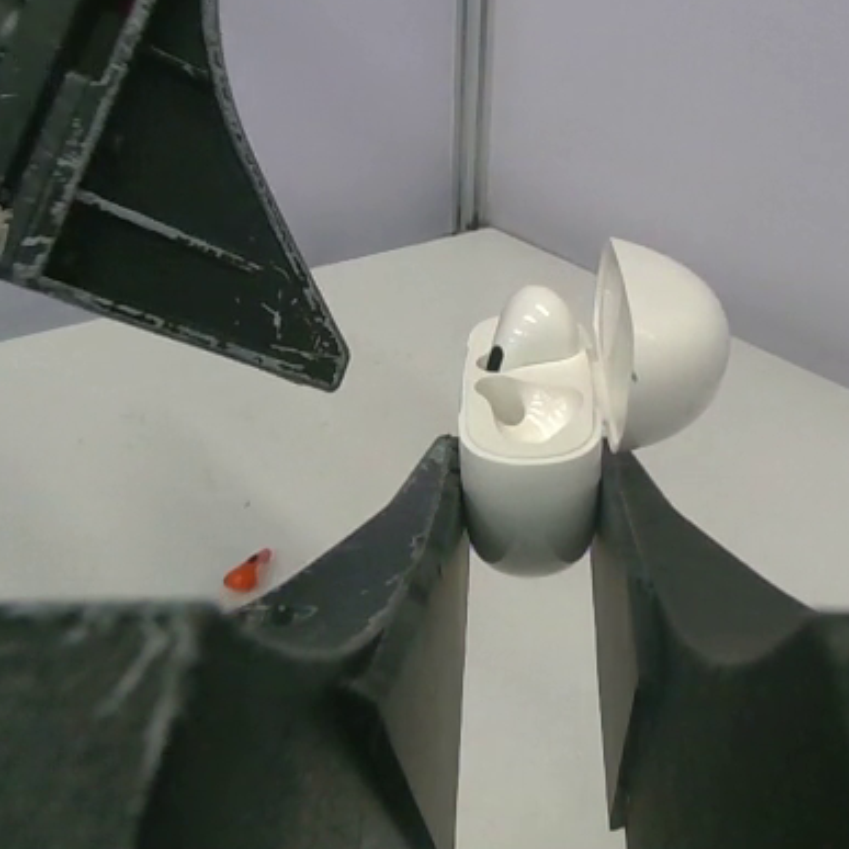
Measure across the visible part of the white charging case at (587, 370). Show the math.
Real span ~ 4.7 cm
Endpoints: (468, 511), (678, 264)
Apparent span = sqrt((678 - 468)**2 + (511 - 264)**2) = 324 px
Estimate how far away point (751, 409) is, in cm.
62.8
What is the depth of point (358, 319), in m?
0.711
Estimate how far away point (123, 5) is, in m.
0.217
